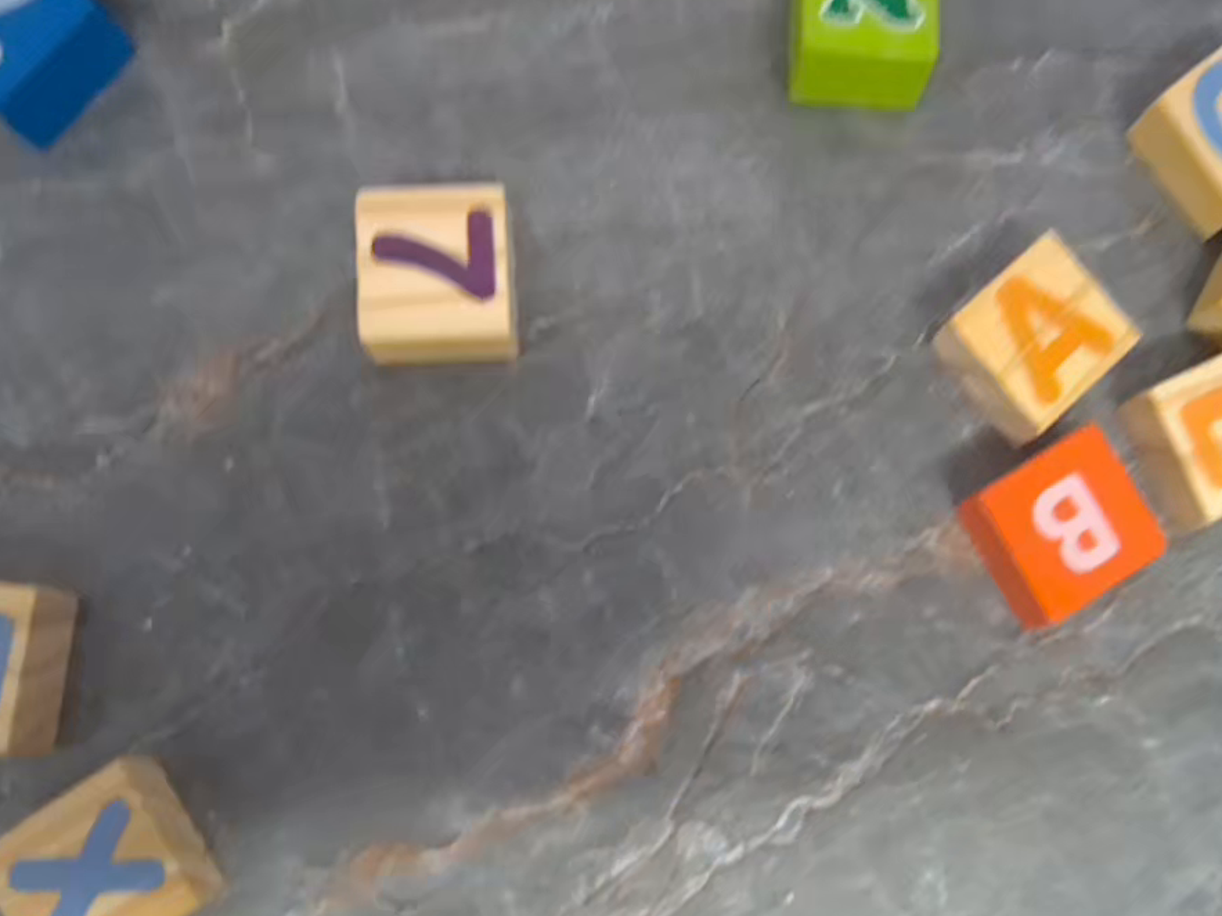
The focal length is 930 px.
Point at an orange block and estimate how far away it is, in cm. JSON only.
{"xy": [1064, 533], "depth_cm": 18.9}
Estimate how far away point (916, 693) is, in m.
0.198
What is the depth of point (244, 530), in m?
0.192
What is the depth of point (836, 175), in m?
0.209
